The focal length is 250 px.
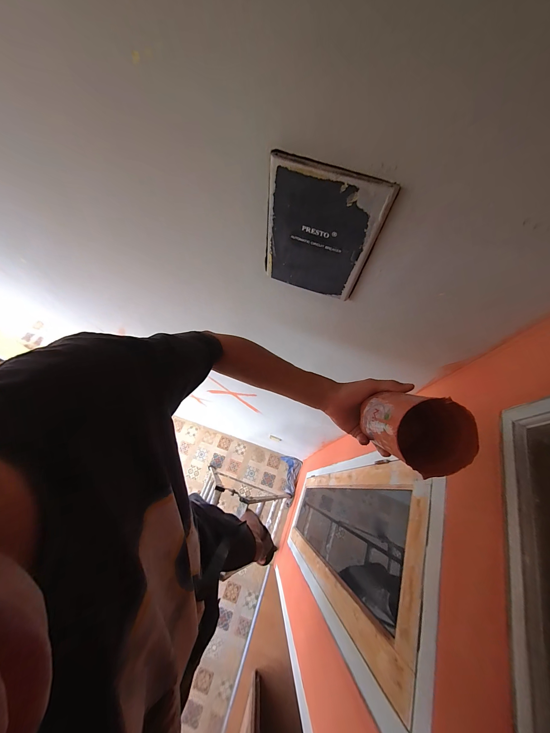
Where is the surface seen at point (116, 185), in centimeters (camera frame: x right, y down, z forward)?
(-21.3, -24.3, 34.1)

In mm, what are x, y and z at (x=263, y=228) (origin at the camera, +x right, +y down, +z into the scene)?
(-20, -239, 439)

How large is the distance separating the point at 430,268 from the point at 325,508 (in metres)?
2.144

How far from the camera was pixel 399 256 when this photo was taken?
34.2cm

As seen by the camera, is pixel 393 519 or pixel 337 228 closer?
pixel 337 228

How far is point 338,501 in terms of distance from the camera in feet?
6.782

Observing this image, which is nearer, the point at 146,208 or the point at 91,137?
the point at 91,137

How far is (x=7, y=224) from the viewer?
377 mm

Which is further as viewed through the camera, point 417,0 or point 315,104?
point 315,104

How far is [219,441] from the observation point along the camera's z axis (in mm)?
2301

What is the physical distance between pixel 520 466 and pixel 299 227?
0.433 metres

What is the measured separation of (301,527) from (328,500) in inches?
13.18

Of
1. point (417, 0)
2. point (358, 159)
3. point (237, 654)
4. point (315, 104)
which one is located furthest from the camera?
point (237, 654)

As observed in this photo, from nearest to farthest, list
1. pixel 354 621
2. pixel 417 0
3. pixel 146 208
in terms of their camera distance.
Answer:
pixel 417 0, pixel 146 208, pixel 354 621

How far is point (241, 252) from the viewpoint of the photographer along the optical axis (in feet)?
1.572

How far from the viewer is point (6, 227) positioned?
381 mm

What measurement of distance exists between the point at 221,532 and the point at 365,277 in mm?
695

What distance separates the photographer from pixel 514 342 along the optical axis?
41.4cm

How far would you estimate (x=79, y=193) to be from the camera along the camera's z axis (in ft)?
1.149

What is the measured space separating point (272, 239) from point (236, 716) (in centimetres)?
248.9

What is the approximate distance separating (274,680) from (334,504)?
1.039m

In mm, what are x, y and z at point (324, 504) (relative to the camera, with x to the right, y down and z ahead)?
(404, 1132, 2091)

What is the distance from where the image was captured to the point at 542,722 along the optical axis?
0.233m
